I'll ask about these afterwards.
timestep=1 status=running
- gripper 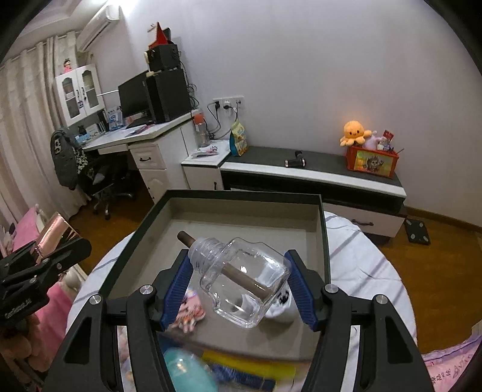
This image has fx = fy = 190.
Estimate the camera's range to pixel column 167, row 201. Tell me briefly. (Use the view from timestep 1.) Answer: Close to 33.7 centimeters.
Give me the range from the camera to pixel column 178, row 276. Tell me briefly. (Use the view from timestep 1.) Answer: Roughly 8.6 centimeters.
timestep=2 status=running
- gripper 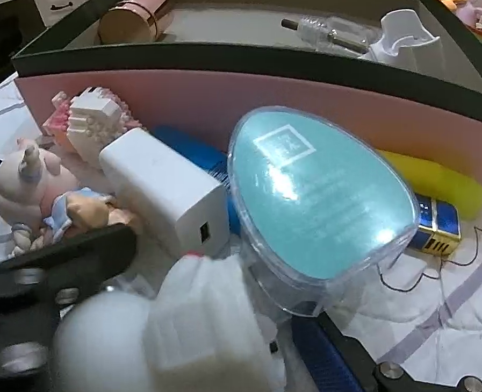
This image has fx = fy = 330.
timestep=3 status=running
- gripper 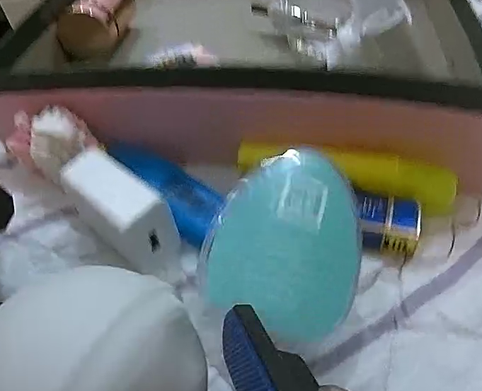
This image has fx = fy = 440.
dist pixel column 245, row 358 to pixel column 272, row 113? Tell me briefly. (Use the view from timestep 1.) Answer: Looks like 128.3 centimeters.
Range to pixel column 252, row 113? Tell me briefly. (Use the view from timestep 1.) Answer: The camera is 118.2 centimeters from pixel column 252, row 113.
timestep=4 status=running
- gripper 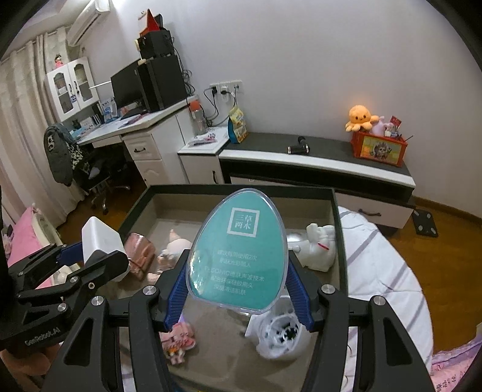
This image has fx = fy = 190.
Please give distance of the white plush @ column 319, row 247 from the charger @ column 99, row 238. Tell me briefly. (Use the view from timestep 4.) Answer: It's about 19.8 centimeters.
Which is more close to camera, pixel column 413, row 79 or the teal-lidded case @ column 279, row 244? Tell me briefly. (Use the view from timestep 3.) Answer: It's the teal-lidded case @ column 279, row 244.
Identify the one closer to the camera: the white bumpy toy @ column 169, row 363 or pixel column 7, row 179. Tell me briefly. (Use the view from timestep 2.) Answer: The white bumpy toy @ column 169, row 363 is in front.
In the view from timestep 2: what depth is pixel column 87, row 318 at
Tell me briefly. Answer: Maybe 7.5 centimeters.
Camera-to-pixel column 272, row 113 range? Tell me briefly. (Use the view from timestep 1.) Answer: Somewhere near 112.9 centimeters.
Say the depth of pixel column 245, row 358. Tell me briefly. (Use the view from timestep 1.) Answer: Looks like 13.6 centimeters.
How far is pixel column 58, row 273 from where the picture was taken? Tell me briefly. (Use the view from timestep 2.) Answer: That's 7.9 centimeters.
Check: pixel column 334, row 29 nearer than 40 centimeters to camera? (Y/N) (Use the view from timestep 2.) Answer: Y
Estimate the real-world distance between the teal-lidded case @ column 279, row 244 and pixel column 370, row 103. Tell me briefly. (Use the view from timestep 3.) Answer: Roughly 7.6 centimeters in a straight line.
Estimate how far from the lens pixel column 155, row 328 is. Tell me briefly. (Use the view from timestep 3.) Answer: That's 7.3 centimeters.
